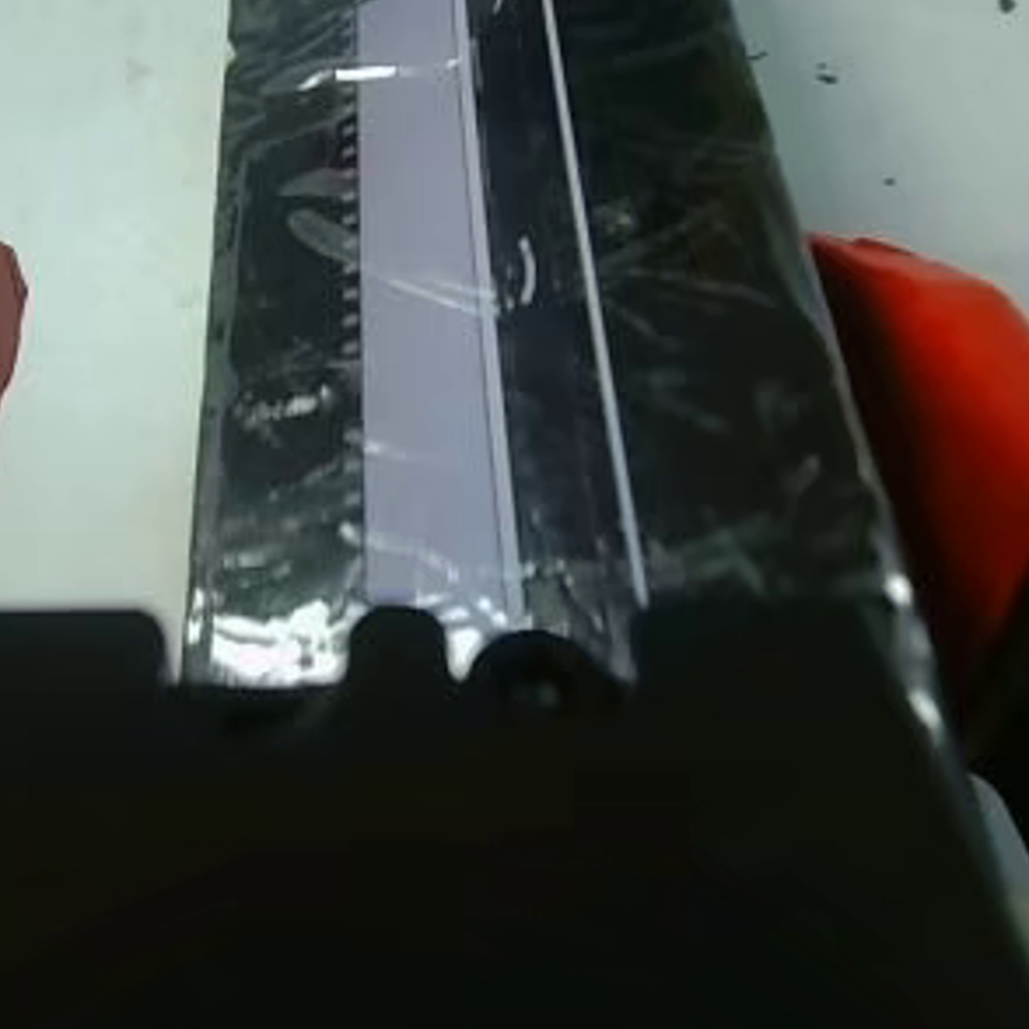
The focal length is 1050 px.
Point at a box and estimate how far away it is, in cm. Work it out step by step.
Pixel: (516, 320)
Endpoints: (205, 368), (788, 192)
Size in the image = √((788 - 205)² + (368 - 192)²) = 609 px
Physical size ≈ 5.5 cm
Distance from the camera = focal length × physical size / size in the image = 1050 × 5.5 / 609 = 9.5 cm
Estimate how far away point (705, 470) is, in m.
0.08
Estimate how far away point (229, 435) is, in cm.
9.7
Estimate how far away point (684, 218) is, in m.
0.09
